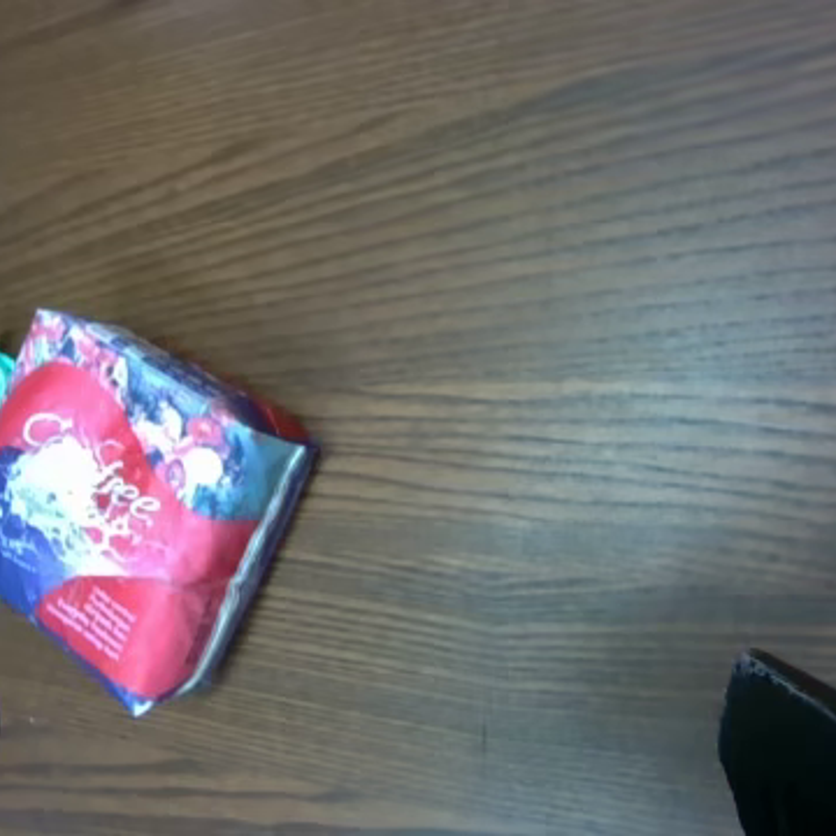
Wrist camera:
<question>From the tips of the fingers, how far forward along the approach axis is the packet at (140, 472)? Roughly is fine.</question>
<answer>18 cm</answer>
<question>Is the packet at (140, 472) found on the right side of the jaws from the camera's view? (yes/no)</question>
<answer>No</answer>
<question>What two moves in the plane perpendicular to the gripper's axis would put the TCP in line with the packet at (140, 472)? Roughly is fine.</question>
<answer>Left 8 cm; down 7 cm</answer>
